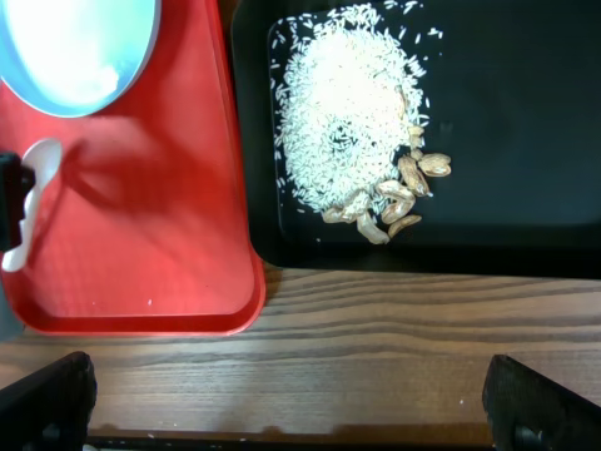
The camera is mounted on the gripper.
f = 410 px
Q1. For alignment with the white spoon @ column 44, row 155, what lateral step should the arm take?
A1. left by 21.7 cm

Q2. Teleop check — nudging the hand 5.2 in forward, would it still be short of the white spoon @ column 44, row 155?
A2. yes

